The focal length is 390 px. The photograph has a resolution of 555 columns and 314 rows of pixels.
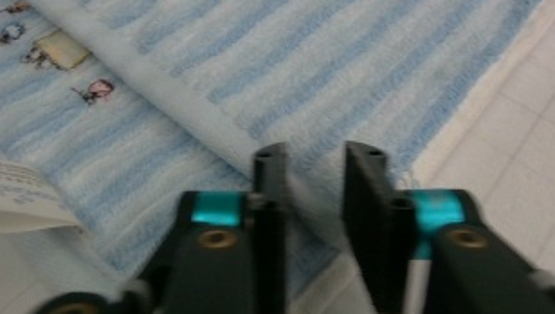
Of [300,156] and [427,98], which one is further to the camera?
[427,98]

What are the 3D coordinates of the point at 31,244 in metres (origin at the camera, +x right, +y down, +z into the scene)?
(-0.068, 0.024, 0.106)

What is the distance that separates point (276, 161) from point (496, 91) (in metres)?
0.101

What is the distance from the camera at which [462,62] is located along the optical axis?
0.150 metres

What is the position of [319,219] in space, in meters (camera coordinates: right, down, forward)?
(0.010, 0.015, 0.096)

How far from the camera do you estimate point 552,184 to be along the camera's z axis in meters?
0.123

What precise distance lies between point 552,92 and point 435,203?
0.345 ft

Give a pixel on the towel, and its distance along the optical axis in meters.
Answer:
(300, 27), 0.157 meters

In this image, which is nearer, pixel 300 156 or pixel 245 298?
pixel 245 298

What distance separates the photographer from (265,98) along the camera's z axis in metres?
0.137

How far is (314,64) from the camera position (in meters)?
0.147

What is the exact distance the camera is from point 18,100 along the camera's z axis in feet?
0.436

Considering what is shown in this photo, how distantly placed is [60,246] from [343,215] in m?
0.077

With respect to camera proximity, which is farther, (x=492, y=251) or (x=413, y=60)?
(x=413, y=60)

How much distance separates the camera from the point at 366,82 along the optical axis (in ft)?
0.469

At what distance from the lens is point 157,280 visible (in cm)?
6.4

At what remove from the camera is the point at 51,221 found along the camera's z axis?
0.100 m

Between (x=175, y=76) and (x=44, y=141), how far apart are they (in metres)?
0.048
